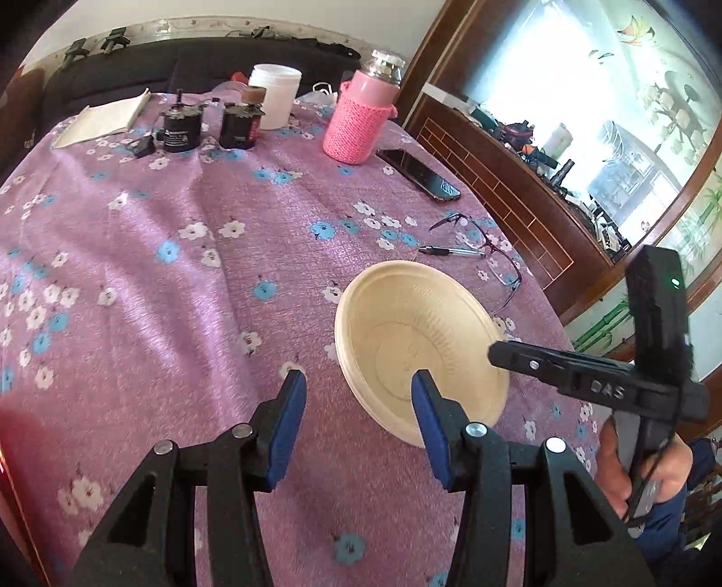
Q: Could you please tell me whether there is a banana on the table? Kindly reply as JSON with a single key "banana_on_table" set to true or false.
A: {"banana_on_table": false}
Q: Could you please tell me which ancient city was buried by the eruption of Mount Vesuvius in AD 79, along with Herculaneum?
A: Pompeii
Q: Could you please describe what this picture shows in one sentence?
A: A wide-angle view shows a table with a purple flowered cloth holding a cream bowl, glasses, a pen, a phone, a pink bottle and other small items, with black gripper fingers in the foreground and a hand holding another black device on the right.
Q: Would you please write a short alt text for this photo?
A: Black gripper fingers reach toward a cream bowl on a purple floral tablecloth.
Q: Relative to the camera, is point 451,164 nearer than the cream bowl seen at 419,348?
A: no
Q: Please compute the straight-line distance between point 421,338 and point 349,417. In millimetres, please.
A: 86
